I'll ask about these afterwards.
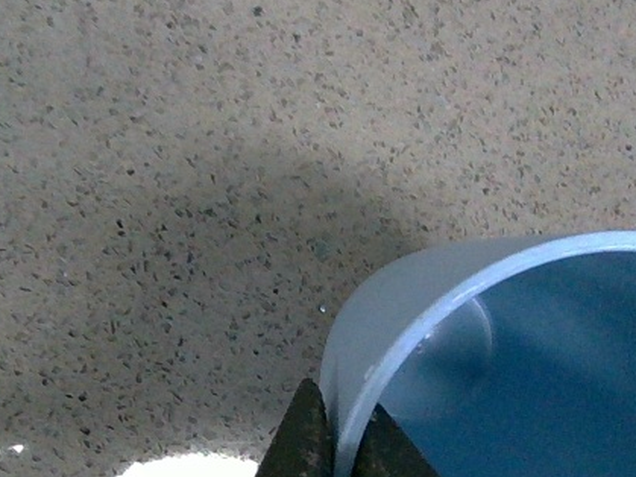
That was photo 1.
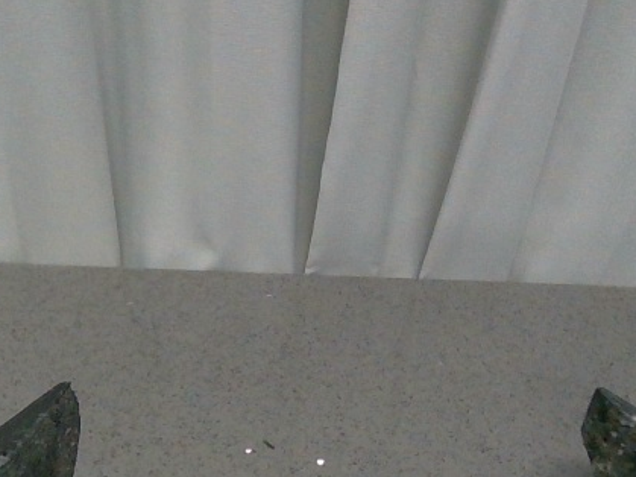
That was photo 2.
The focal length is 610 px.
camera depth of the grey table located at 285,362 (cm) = 52.9
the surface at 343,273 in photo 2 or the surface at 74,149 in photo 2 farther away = surface at 343,273 in photo 2
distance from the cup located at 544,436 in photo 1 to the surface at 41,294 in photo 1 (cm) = 13.6
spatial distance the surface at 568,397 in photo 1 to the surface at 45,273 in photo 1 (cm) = 13.9
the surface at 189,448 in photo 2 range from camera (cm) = 42.8
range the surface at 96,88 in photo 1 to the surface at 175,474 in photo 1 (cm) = 11.2
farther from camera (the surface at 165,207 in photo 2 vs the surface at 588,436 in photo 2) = surface at 165,207 in photo 2
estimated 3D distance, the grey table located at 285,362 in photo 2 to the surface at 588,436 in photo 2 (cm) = 44.2
